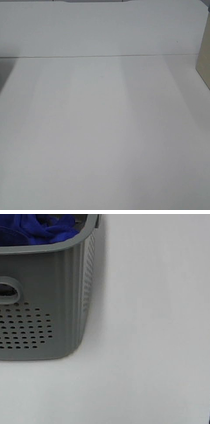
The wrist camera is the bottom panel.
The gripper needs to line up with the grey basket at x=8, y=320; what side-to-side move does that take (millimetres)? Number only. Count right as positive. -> -81
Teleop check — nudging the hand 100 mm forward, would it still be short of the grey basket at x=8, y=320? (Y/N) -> Y
